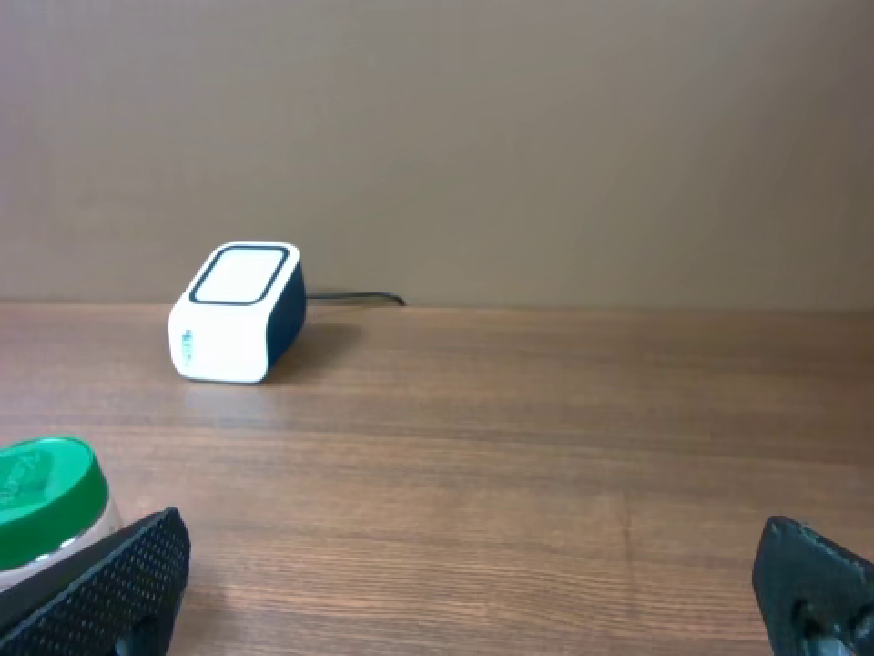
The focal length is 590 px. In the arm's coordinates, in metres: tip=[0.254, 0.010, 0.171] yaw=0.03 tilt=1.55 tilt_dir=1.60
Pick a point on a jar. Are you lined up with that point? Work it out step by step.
Jar: at (22, 509)
Spot straight below the gripper: below the picture
Gap right in the picture: about -0.195 m
Gap up in the picture: about 0.120 m
Picture right, in the arm's axes = (cos(yaw), sin(yaw)) = (cos(0.03), sin(0.03)) = (1.000, 0.030)
Picture up, in the arm's axes = (-sin(yaw), cos(yaw)) = (-0.030, 1.000)
Move = gap right * picture right + gap up * picture up = -0.195 * (1.000, 0.030) + 0.120 * (-0.030, 1.000) = (-0.199, 0.114) m
Target = tip + move = (0.254, 0.010) + (-0.199, 0.114) = (0.055, 0.124) m
Distance to move = sqrt((-0.199)^2 + 0.114^2) = 0.229 m
Lined up (within 0.02 m)? 0.229 >= 0.02, so no
